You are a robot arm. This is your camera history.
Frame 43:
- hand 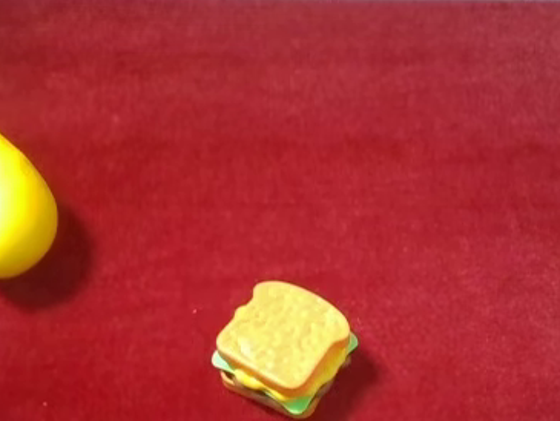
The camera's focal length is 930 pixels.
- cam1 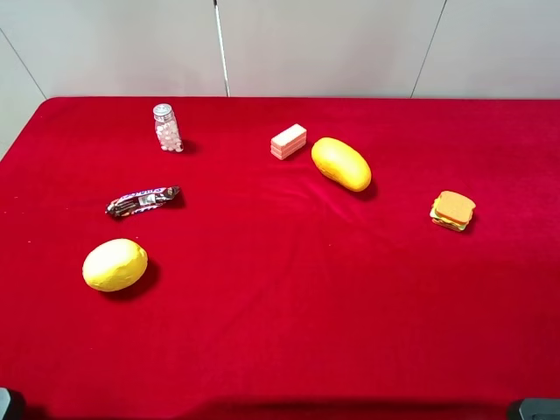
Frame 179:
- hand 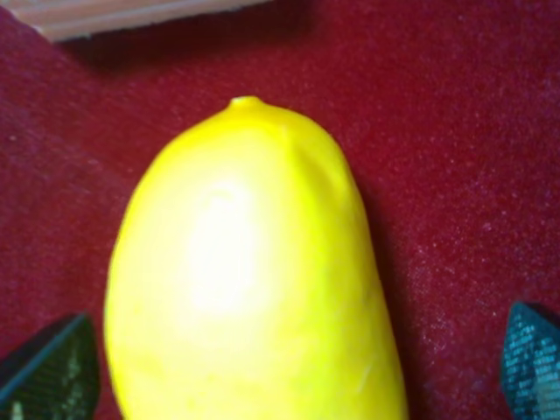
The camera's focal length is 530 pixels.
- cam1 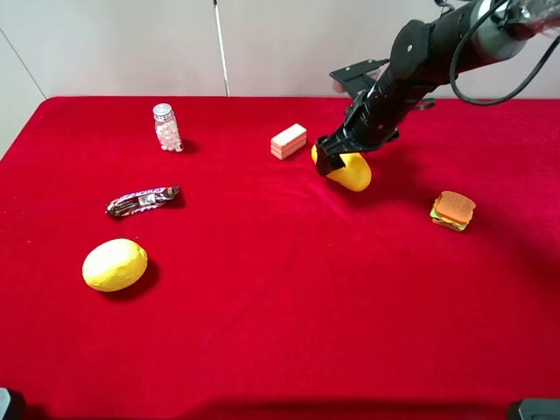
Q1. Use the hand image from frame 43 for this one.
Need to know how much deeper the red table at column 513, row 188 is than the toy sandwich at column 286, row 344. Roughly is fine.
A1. 110 mm

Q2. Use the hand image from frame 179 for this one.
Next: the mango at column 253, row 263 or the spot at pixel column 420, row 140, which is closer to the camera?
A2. The mango at column 253, row 263

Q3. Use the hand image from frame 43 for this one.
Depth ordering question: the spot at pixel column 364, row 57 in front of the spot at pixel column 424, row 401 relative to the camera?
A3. No

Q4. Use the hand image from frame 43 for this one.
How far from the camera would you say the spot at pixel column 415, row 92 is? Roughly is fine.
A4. 592 mm

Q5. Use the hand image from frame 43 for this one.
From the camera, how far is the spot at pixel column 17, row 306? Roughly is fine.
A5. 474 mm

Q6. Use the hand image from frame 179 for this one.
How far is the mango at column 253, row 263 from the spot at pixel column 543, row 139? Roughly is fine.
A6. 95 mm

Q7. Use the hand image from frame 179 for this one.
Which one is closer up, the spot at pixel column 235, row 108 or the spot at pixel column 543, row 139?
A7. The spot at pixel column 235, row 108

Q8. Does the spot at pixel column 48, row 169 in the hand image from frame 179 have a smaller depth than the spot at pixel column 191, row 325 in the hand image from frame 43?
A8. Yes

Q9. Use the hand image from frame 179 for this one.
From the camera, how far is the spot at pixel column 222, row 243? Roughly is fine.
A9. 97 mm

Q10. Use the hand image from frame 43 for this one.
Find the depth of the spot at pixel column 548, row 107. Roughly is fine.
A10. 582 mm

